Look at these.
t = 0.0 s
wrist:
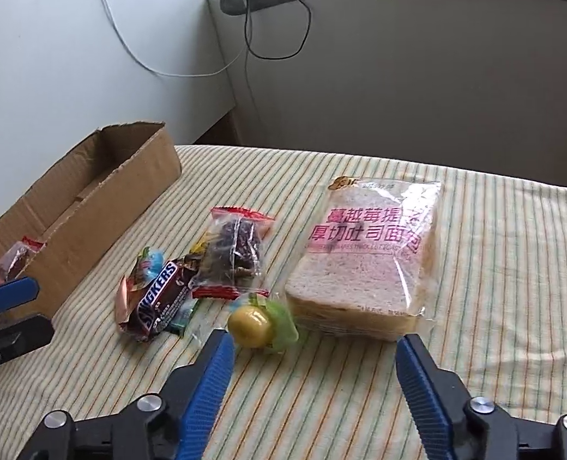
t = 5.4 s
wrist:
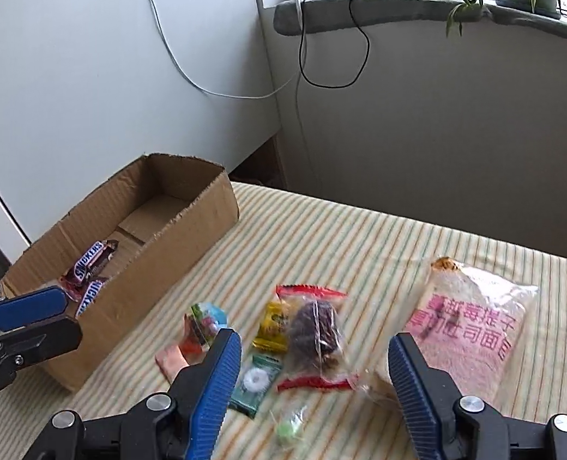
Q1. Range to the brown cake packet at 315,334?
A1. 21.6 centimeters

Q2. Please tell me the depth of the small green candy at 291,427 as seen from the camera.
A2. 19.1 centimeters

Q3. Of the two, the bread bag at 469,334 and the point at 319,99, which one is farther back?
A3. The point at 319,99

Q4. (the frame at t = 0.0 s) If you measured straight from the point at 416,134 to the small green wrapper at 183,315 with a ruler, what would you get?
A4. 62.0 centimeters

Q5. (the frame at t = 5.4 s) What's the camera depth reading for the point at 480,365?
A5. 15.8 centimeters

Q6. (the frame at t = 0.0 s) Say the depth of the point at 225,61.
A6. 74.4 centimeters

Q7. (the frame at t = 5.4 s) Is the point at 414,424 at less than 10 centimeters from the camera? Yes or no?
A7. Yes

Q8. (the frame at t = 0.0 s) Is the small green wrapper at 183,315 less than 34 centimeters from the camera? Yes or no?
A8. Yes

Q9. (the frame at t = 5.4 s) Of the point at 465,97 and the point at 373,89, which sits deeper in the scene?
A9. The point at 373,89

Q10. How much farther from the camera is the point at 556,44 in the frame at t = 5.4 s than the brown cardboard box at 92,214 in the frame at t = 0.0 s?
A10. 8.5 centimeters

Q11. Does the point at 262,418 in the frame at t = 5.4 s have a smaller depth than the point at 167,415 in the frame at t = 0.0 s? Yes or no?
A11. No

